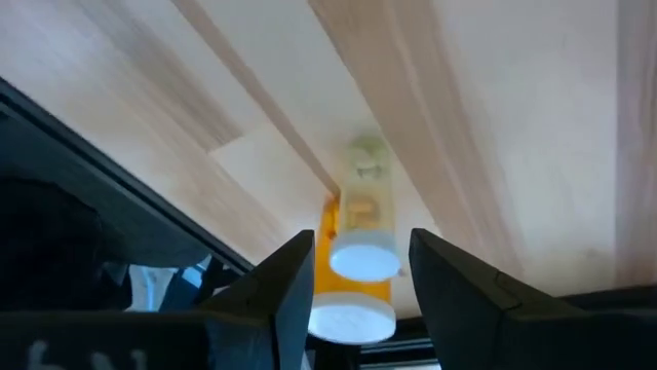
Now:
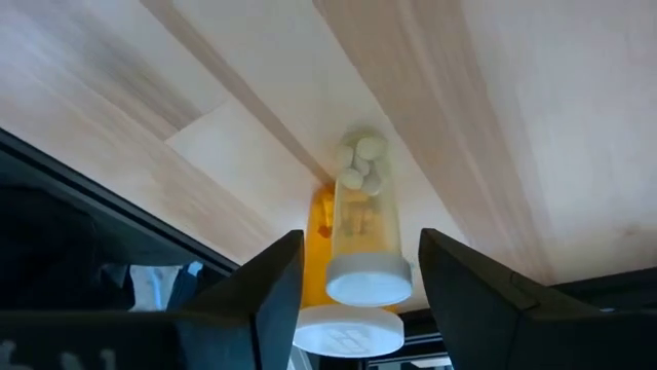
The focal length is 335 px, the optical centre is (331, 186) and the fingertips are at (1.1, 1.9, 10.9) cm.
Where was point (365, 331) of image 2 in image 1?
[362, 315]
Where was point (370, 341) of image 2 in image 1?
[365, 325]
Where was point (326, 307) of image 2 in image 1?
[331, 293]
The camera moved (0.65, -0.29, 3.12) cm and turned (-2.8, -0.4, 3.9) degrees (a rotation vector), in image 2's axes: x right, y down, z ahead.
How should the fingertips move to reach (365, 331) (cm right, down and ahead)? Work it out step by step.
Same point in image 1: (362, 315)
Lens distortion: small
Corrected for the turn = (362, 315) rotated by (2.8, 0.4, -3.9) degrees = (372, 294)
Parallax in y = 294 - 331 = -37 px
Pixels from centre = 294 - 186 = 108 px
Depth = (focal length * move down - pixels from centre * move ahead) / parallax = (335 * (-0.29) - 108 * 3.12) / (-37) = (-97.15 - 336.96) / (-37) = -434.11 / (-37) = 11.7 cm
Right of the camera = (x - centre x) * depth / focal length = (365 - 331) * 11.7 / 335 = 1.2 cm
Down from the camera = (y - centre y) * depth / focal length = (331 - 186) * 11.7 / 335 = 5.1 cm
Offset = (right, down, depth) - fingertips = (1.2, 5.1, 11.7) - (1.1, 1.9, 10.9) = (0.1, 3.2, 0.8) cm
Would closing now pinch that exact spot? no
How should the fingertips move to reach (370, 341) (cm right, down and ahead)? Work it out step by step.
Same point in image 1: (365, 325)
Lens distortion: small
Corrected for the turn = (365, 325) rotated by (2.8, 0.4, -3.9) degrees = (375, 304)
Parallax in y = 304 - 341 = -37 px
Pixels from centre = 304 - 186 = 118 px
Depth = (focal length * move down - pixels from centre * move ahead) / parallax = (335 * (-0.29) - 118 * 3.12) / (-37) = (-97.15 - 368.16) / (-37) = -465.31 / (-37) = 12.6 cm
Right of the camera = (x - centre x) * depth / focal length = (370 - 331) * 12.6 / 335 = 1.5 cm
Down from the camera = (y - centre y) * depth / focal length = (341 - 186) * 12.6 / 335 = 5.8 cm
Offset = (right, down, depth) - fingertips = (1.5, 5.8, 12.6) - (1.1, 1.9, 10.9) = (0.4, 3.9, 1.7) cm
Would closing now pinch that exact spot? no
